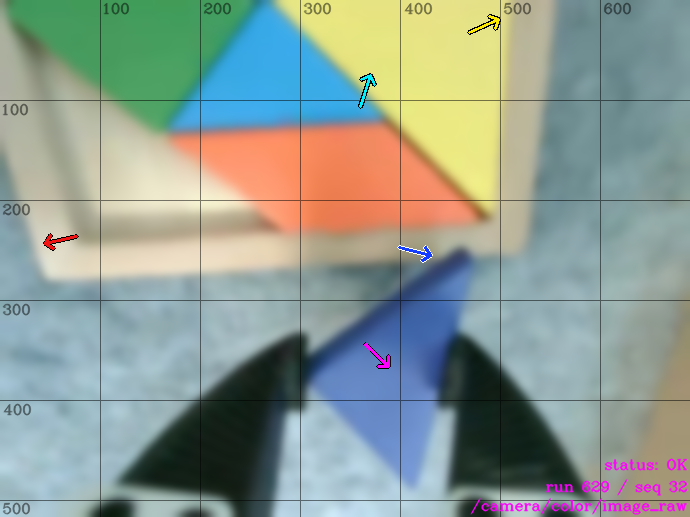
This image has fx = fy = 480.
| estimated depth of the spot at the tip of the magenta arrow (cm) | 11.5 |
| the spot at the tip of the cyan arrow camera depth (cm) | 10.9 |
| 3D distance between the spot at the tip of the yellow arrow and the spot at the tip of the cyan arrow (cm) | 3.0 |
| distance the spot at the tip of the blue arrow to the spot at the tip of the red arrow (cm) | 9.6 |
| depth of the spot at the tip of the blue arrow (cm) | 13.0 |
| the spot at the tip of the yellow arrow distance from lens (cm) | 10.7 |
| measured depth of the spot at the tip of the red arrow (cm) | 11.9 |
